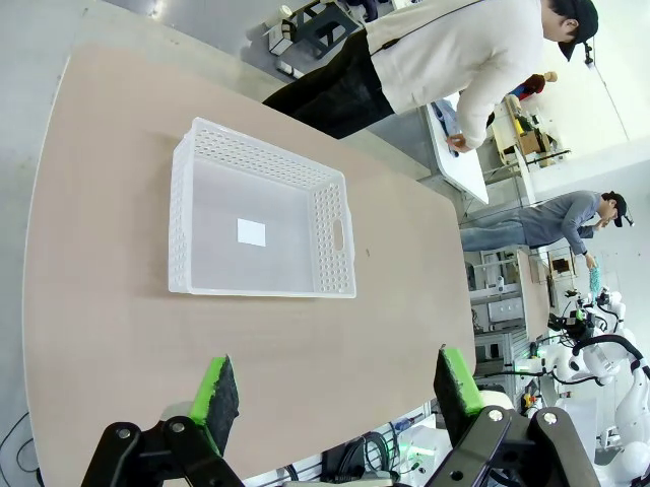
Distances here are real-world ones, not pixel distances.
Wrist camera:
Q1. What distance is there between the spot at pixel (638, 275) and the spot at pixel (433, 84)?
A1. 11.2 feet

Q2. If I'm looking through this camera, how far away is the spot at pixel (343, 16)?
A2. 6.6 feet

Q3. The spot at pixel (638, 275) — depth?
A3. 8.9 feet

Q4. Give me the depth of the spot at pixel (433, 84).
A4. 3.1 feet

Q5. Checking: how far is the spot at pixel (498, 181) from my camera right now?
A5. 10.7 feet

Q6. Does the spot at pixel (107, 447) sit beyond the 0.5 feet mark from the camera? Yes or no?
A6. No

